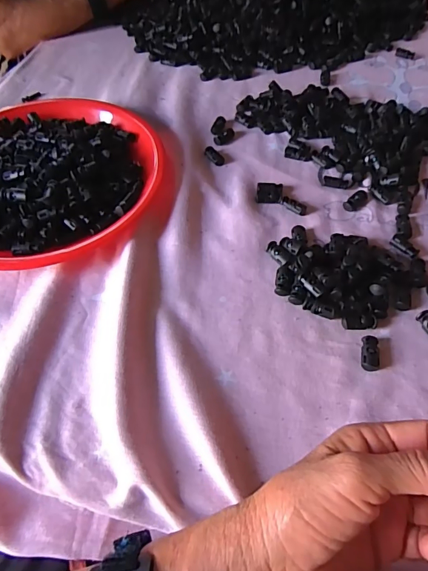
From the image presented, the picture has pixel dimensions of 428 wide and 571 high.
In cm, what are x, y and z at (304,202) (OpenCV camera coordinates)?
(9.6, -8.8, 42.3)

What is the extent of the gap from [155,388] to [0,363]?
125mm

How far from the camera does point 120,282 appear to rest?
0.357 m

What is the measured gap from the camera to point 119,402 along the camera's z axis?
0.973ft

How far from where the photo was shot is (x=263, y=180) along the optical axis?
44.4 cm

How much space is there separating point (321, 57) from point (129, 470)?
58.4cm

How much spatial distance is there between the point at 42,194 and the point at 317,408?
31.2 centimetres

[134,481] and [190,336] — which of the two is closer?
[134,481]

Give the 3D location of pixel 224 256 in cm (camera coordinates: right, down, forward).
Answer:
(0.9, -2.9, 38.7)

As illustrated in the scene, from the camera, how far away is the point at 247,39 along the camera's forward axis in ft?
1.862

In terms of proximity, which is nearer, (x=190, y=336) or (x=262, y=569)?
(x=262, y=569)

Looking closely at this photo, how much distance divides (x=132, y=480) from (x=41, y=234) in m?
0.233

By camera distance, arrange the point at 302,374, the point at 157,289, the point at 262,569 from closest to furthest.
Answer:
the point at 262,569, the point at 302,374, the point at 157,289

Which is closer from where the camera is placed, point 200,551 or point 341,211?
point 200,551

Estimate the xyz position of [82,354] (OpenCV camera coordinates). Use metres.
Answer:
(-0.109, 0.057, 0.333)

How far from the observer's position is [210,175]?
0.445m

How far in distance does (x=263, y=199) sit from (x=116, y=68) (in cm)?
33.5

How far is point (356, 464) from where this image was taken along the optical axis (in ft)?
0.681

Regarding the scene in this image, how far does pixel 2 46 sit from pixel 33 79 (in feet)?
0.416

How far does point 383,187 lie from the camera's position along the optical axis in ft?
1.389

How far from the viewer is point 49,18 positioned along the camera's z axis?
59.8cm

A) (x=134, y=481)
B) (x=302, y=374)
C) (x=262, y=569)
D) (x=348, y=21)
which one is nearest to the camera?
(x=262, y=569)

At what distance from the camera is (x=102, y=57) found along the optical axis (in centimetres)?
59.1
